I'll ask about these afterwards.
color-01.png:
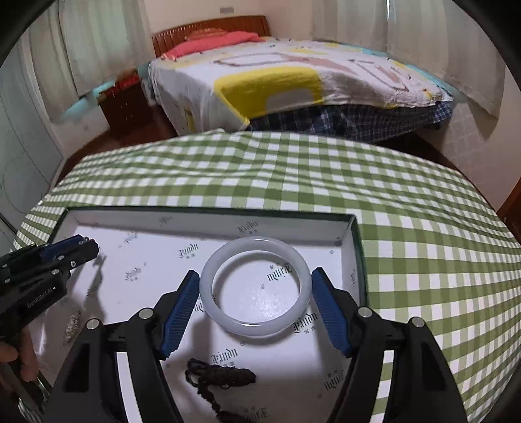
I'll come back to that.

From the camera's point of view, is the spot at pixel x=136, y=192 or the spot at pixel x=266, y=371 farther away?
spot at pixel x=136, y=192
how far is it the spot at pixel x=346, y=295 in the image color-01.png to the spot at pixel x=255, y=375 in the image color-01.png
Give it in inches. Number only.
2.9
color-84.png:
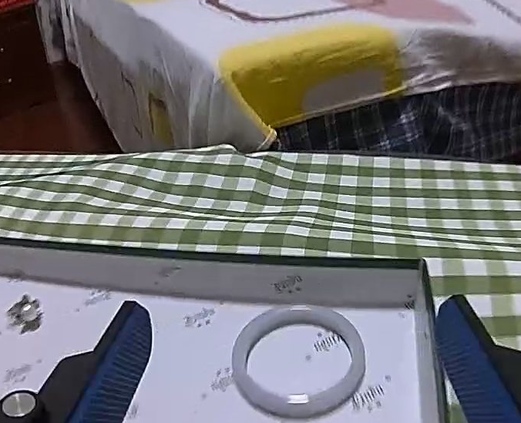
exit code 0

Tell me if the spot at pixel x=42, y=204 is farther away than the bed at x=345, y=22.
no
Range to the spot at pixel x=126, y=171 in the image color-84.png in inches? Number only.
16.8
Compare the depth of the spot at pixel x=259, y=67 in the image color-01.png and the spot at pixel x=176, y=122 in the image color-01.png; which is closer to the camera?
spot at pixel x=259, y=67 in the image color-01.png
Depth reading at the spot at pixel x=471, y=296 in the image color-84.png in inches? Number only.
10.3
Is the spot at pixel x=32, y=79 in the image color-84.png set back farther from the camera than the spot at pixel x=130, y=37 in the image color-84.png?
yes
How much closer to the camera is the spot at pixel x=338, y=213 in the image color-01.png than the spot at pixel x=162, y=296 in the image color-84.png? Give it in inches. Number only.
6.3
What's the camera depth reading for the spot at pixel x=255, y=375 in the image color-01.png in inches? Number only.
3.8
